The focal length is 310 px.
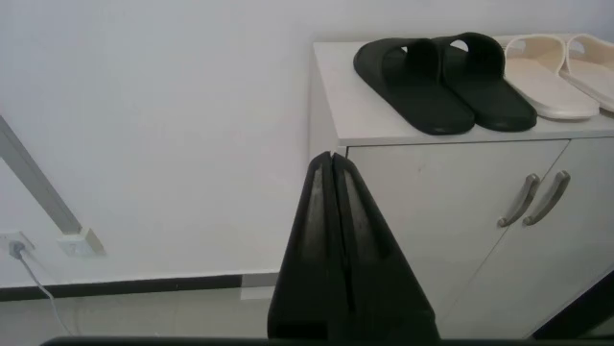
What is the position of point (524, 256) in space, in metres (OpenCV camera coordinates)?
(0.385, 0.140, 0.541)

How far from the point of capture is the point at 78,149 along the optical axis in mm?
656

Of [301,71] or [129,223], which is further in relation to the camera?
[129,223]

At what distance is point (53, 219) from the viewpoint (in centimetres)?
74.9

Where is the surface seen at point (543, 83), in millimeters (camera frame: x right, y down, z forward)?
(325, -127, 420)

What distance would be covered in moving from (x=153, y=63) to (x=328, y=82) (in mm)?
347

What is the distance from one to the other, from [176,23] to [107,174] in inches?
15.28

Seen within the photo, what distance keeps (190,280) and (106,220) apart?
1.070ft

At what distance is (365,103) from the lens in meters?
0.374

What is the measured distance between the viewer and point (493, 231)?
476 millimetres

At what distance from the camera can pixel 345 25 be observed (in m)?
0.554

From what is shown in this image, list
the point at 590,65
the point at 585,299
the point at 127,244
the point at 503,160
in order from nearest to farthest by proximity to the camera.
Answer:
the point at 503,160 < the point at 590,65 < the point at 585,299 < the point at 127,244

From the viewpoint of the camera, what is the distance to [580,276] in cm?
61.5

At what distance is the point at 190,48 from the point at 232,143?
210 millimetres

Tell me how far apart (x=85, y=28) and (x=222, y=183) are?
391 mm

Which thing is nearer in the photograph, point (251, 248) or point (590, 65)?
point (590, 65)

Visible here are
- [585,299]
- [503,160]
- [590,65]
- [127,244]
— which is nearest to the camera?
[503,160]

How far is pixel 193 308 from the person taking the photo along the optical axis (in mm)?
991

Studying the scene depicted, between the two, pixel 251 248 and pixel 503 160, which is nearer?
pixel 503 160

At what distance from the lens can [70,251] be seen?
2.700 ft

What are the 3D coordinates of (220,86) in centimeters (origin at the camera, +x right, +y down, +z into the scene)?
(-16.5, -17.4, 59.9)

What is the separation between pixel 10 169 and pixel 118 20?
1.415ft

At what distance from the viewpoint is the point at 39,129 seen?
0.617 metres
